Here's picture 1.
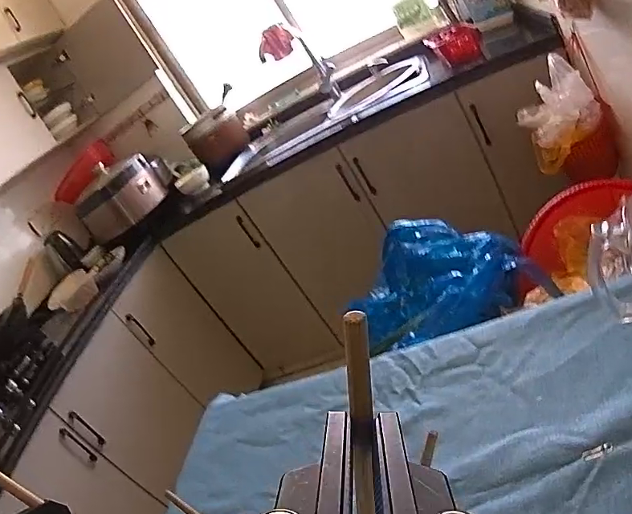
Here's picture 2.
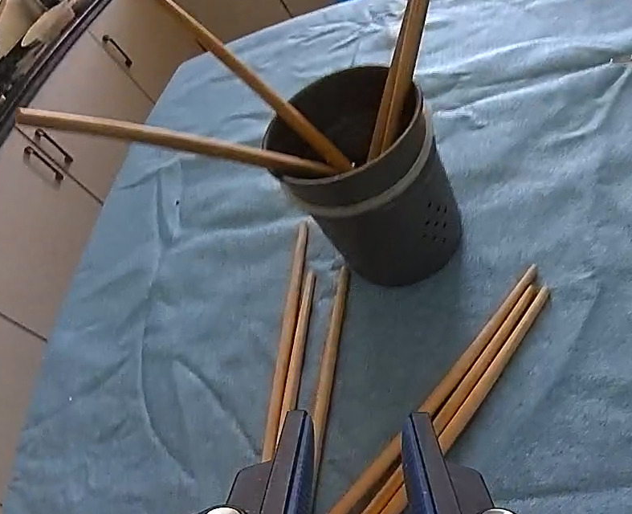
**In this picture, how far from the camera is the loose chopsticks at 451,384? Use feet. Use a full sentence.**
The loose chopsticks at 451,384 lie at roughly 0.8 feet from the camera.

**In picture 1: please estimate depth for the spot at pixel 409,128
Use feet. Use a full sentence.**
Seen from the camera, the spot at pixel 409,128 lies at a depth of 4.4 feet.

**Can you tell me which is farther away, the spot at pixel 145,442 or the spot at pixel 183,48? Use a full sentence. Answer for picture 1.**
Looking at the spot at pixel 145,442 and the spot at pixel 183,48, the one further back is the spot at pixel 183,48.

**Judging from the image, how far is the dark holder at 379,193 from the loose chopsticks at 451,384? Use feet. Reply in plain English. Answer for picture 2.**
Straight-line distance, the dark holder at 379,193 to the loose chopsticks at 451,384: 0.3 feet.

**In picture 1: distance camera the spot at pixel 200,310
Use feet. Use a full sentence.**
The spot at pixel 200,310 sits 5.8 feet from the camera.

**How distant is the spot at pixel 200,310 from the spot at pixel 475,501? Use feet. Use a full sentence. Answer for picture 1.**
The straight-line distance between the spot at pixel 475,501 and the spot at pixel 200,310 is 4.9 feet.

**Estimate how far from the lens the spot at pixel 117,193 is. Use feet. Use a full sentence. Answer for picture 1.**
The spot at pixel 117,193 is at a depth of 5.2 feet.

